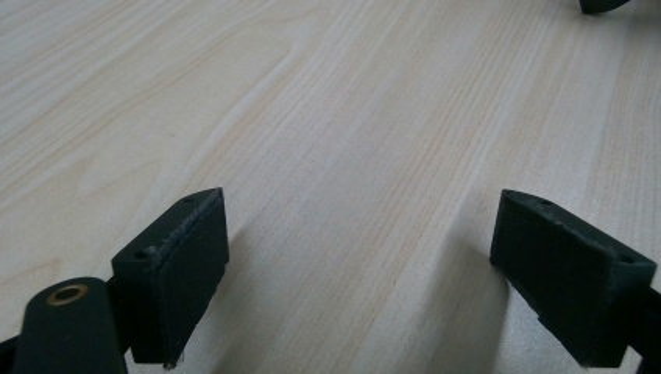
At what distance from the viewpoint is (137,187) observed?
0.374 ft

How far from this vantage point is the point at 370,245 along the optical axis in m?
0.105

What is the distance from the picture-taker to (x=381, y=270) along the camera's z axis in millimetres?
102

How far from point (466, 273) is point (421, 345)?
2.5cm

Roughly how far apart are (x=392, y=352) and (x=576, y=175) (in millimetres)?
89

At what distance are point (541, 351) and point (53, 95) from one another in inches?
7.49

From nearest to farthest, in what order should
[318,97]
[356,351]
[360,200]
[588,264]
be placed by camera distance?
[588,264]
[356,351]
[360,200]
[318,97]

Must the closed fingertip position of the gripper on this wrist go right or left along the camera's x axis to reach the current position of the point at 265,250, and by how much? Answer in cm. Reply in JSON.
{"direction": "left", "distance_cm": 3.0}

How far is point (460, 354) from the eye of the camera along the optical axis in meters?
0.091

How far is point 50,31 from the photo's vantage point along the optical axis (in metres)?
0.151

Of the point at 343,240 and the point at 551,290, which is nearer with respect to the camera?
the point at 551,290

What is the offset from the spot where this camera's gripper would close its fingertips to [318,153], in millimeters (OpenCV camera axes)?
(-14, -20, 8)

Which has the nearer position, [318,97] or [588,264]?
[588,264]

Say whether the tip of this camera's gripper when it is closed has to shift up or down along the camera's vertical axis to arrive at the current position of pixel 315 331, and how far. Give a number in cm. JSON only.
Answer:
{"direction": "down", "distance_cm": 3.2}

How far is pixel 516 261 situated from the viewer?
0.082 metres

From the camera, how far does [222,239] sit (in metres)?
0.085

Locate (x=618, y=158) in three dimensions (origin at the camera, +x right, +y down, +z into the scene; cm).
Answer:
(10.4, -1.1, 12.1)

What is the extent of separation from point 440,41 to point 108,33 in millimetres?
149

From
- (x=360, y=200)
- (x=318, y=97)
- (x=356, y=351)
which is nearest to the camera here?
(x=356, y=351)

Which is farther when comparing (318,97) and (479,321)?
(318,97)

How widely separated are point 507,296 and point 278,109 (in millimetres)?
100

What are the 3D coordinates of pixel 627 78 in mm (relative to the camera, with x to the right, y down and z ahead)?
(124, -45, 140)

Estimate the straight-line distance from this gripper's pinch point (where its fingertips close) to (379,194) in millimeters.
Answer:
9

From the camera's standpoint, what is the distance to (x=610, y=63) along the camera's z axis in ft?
0.474

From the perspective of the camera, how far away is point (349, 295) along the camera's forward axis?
9.8 centimetres

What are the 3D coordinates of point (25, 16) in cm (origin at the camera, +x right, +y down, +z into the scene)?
(-14.1, -7.9, 15.6)

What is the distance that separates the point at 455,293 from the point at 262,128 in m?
0.086
